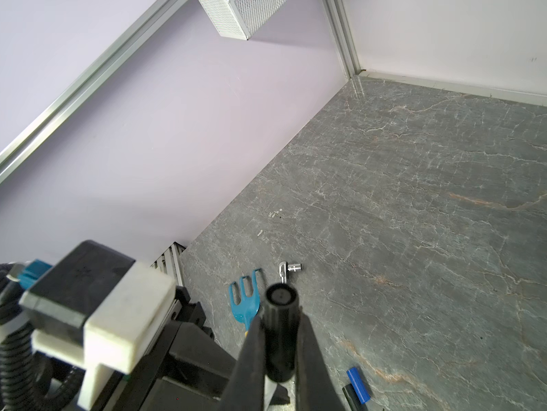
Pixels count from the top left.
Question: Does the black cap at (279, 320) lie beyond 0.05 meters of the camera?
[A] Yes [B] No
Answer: [A] Yes

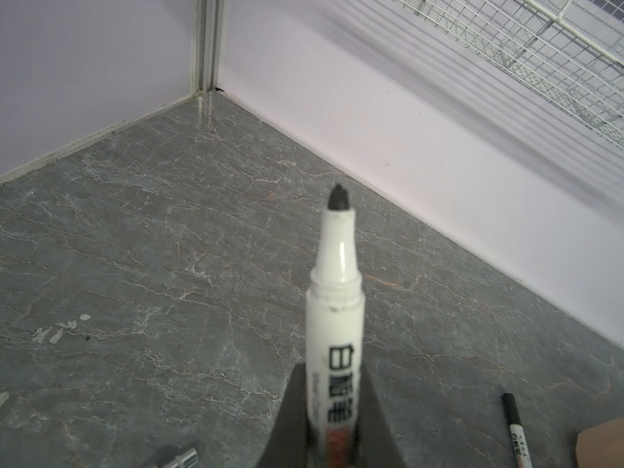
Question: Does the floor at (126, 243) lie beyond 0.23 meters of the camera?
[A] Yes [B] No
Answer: [A] Yes

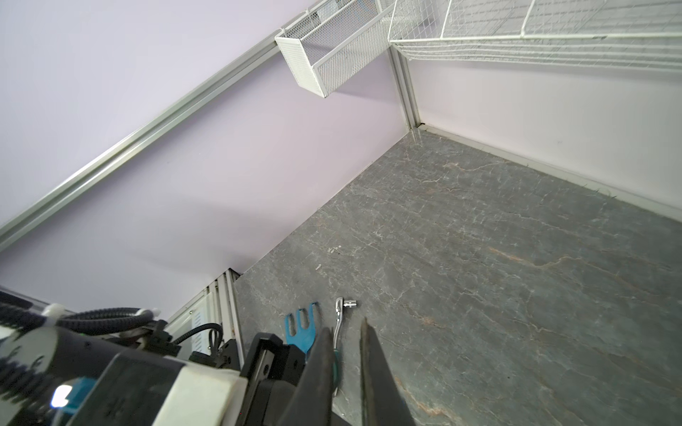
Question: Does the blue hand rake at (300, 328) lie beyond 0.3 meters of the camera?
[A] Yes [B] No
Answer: [A] Yes

